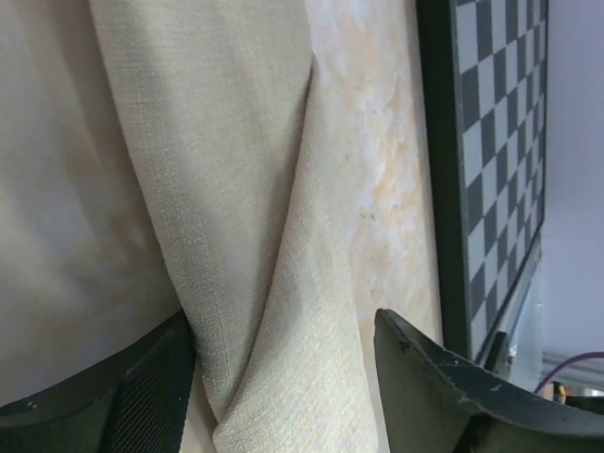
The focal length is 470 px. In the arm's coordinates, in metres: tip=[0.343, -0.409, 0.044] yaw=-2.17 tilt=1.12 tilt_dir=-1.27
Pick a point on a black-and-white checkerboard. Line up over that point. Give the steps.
Black-and-white checkerboard: at (501, 26)
Spot straight below the gripper: (250, 316)
Error right in the image ≈ 0.251 m
Error up in the image ≈ 0.170 m
Image right, in the arm's axes = (cos(yaw), sin(yaw)) = (cos(-2.17), sin(-2.17)) = (-0.564, -0.826)
Image up, in the arm's axes = (-sin(yaw), cos(yaw)) = (0.826, -0.564)
Move = error right × image right + error up × image up = 0.251 × (-0.564, -0.826) + 0.170 × (0.826, -0.564) = (-0.001, -0.303) m
Goal = tip + move = (0.343, -0.409) + (-0.001, -0.303) = (0.342, -0.712) m
Length of the move = √((-0.001)² + (-0.303)²) = 0.303 m
Already lined up (within 0.02 m)? 0.303 ≥ 0.02, so no
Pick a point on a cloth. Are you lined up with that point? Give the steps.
Cloth: at (210, 64)
Spot straight below the gripper: (250, 316)
Error right in the image ≈ -0.020 m
Error up in the image ≈ 0.076 m
Image right, in the arm's axes = (cos(yaw), sin(yaw)) = (cos(-2.17), sin(-2.17)) = (-0.564, -0.826)
Image up, in the arm's axes = (-sin(yaw), cos(yaw)) = (0.826, -0.564)
Move = error right × image right + error up × image up = -0.020 × (-0.564, -0.826) + 0.076 × (0.826, -0.564) = (0.074, -0.026) m
Goal = tip + move = (0.343, -0.409) + (0.074, -0.026) = (0.417, -0.435) m
Length of the move = √(0.074² + (-0.026)²) = 0.078 m
Lined up (within 0.02 m)? 0.078 ≥ 0.02, so no
